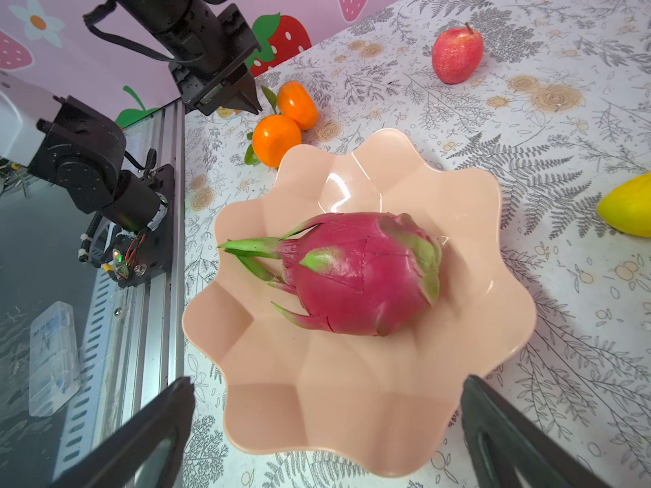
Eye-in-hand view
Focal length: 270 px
how far apart the peach-pink fruit bowl located at (363, 401) and the surface at (475, 134)
(in cm) Round it.

28 cm.

i need the depth for the red-pink fruit located at (457, 53)
(in cm) Round it.

32 cm.

Which object lies further away from the lens, the surface at (368, 188) or the magenta dragon fruit located at (359, 275)?

The surface at (368, 188).

Estimate the camera's range to the surface at (64, 70). (in cm) Round it.

49 cm.

how far between the red-pink fruit located at (457, 53) and the magenta dragon fruit located at (359, 275)
(in cm) Round it.

30 cm.

delta depth the surface at (475, 134) vs the peach-pink fruit bowl located at (363, 401), in cm? Round it.

12 cm.

How far do you reckon the surface at (205, 298) is from the surface at (64, 70), in cm? Round it.

57 cm.

Checking: how far is the surface at (37, 96) from my camera right now, in cm? Round it.

25 cm.

